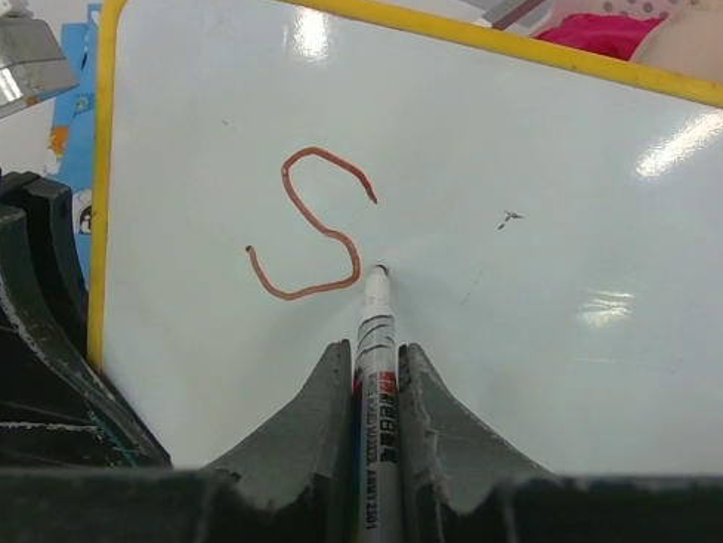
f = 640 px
depth to the surface at (611,398): 8.1 inches.
the surface at (562,228) distance from lens: 7.6 inches.
the surface at (252,70) distance from lens: 7.7 inches.
farthest of the surface at (246,58) and the surface at (374,419): The surface at (246,58).
viewer distance to the surface at (586,191): 7.4 inches.
the surface at (562,228) to the surface at (246,58) straight line: 4.3 inches.
the surface at (374,419) → the surface at (252,70) length: 4.9 inches.
spatial distance the surface at (611,398) to the surface at (586,191): 2.7 inches.
